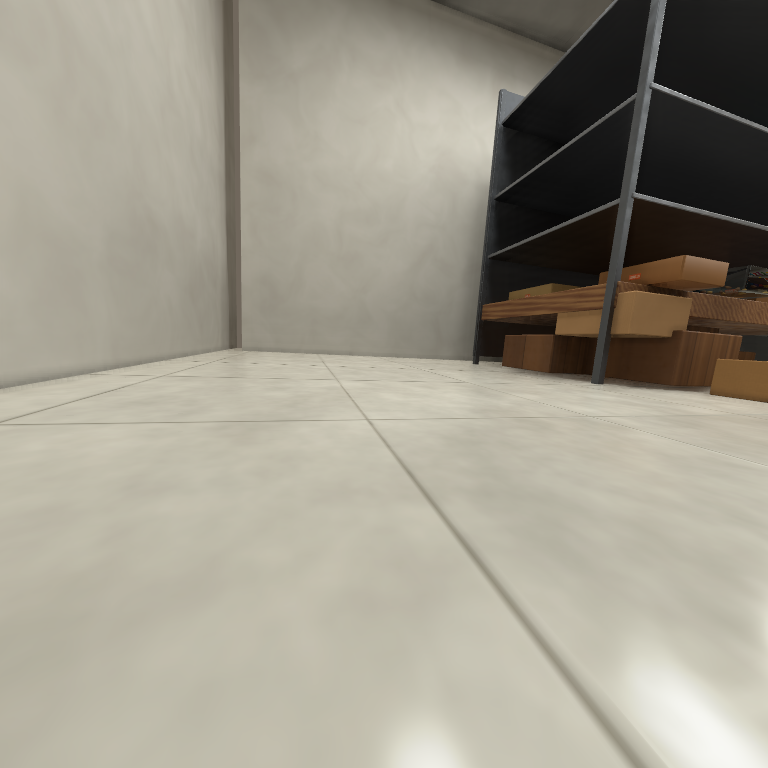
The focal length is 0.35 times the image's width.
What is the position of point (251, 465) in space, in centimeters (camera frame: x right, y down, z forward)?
(-17.3, 10.6, 38.9)

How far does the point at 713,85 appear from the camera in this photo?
2088 millimetres

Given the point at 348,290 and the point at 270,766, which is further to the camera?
the point at 348,290

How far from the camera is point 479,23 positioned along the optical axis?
2980mm

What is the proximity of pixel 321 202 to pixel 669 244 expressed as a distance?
283.9 centimetres

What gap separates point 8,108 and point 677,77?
3518mm

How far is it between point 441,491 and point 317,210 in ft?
10.364

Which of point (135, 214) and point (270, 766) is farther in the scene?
point (135, 214)

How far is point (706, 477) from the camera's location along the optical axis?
43.7 centimetres

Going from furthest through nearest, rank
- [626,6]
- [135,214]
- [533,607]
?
[626,6] → [135,214] → [533,607]

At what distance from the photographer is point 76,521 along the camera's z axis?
259mm

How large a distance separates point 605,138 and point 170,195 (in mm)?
2574

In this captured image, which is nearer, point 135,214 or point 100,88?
point 100,88

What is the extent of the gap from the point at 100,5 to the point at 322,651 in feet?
6.518

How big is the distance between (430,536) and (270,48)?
3.936 m

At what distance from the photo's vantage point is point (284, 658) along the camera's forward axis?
6.25 inches

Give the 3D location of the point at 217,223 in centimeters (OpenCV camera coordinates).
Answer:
(-140.6, -135.5, 251.6)

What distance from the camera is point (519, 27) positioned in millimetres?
3028

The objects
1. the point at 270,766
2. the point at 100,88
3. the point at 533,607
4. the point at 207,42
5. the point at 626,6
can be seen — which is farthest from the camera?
the point at 207,42

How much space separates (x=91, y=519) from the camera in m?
0.263

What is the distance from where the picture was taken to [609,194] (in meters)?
2.459

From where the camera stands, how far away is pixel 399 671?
156 millimetres

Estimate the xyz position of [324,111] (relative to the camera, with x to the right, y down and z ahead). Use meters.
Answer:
(-0.548, -2.510, 2.745)
